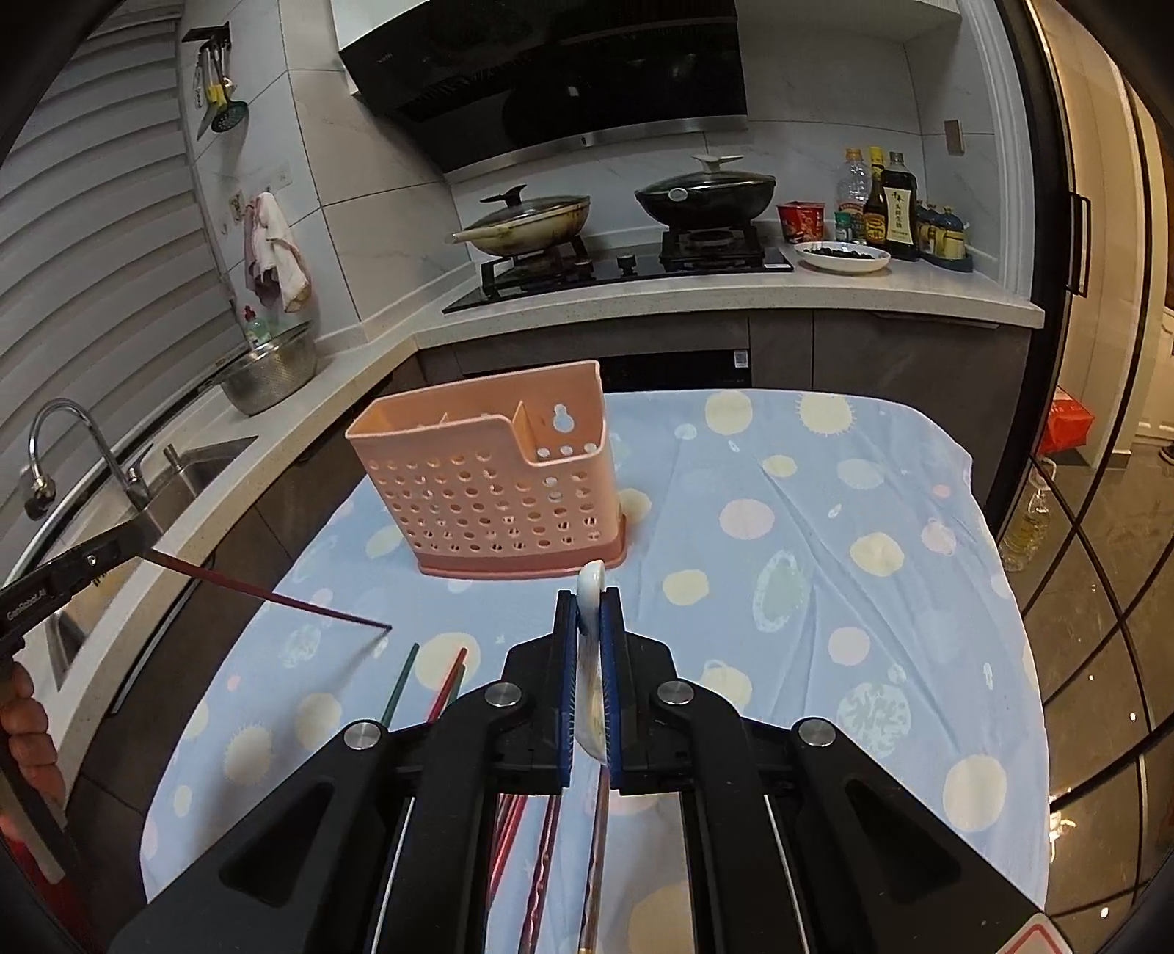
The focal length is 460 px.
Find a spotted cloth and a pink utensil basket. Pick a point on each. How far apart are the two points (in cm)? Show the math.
Spotted cloth: pixel (808, 529), depth ≈ 33.7 cm
Pink utensil basket: pixel (489, 489), depth ≈ 30.6 cm
Difference across the image ≈ 24.7 cm
Depth difference = 33.7 - 30.6 = 3.1 cm
Total distance = √(difference across the image² + depth difference²) = √(24.7² + 3.1²) = 24.9 cm
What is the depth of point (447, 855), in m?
0.04
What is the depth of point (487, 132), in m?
0.94
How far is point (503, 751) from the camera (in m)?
0.07
